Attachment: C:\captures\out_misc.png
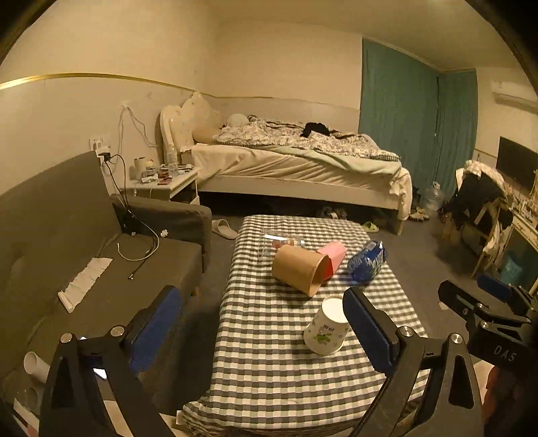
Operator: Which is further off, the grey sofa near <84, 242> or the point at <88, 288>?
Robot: the grey sofa near <84, 242>
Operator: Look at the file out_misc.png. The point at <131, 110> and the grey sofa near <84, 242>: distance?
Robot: 89.2 centimetres
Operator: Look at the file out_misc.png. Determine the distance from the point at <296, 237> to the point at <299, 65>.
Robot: 288.5 centimetres
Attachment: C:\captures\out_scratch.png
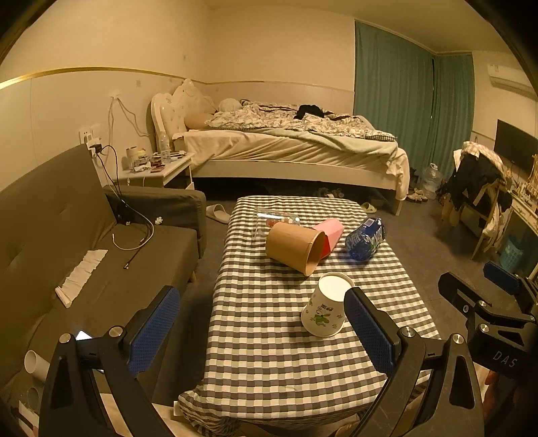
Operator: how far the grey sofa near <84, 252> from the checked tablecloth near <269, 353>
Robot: 87.7 centimetres
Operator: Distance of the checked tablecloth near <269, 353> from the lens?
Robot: 24.7 centimetres
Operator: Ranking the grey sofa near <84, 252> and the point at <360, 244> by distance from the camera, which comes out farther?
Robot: the grey sofa near <84, 252>
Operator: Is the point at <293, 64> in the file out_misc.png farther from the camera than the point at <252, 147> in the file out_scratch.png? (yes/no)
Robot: yes
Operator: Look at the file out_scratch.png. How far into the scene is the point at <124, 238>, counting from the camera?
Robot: 76.8 centimetres
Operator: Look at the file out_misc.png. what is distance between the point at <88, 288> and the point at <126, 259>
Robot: 22.1 centimetres
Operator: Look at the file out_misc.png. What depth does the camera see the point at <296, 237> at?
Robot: 56.5 centimetres
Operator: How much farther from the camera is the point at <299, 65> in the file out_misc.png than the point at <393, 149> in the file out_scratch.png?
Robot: 90.8 centimetres
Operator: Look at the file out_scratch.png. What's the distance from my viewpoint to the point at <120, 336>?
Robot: 6.1 centimetres
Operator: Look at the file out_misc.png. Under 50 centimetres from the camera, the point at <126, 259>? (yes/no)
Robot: no
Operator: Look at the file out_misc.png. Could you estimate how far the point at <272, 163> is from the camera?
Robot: 147.2 centimetres
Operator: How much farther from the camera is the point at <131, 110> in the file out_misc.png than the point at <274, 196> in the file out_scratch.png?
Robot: 32.5 centimetres
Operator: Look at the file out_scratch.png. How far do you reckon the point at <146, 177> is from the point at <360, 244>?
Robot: 106.6 centimetres
